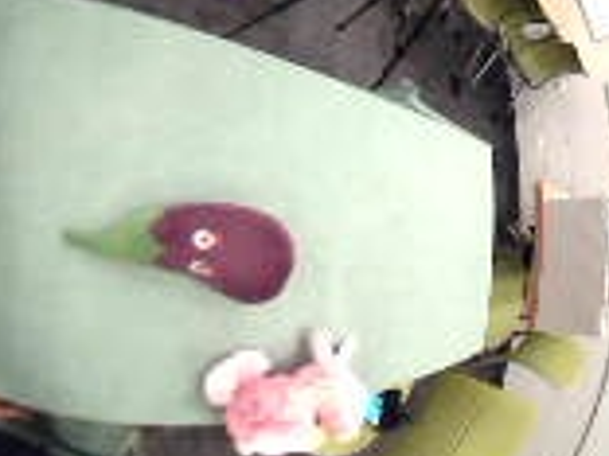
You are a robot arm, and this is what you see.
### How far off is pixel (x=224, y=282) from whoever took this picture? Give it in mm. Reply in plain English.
Close to 246mm.

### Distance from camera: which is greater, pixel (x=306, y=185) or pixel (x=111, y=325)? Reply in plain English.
Pixel (x=306, y=185) is deeper.

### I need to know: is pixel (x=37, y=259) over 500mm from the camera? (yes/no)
no

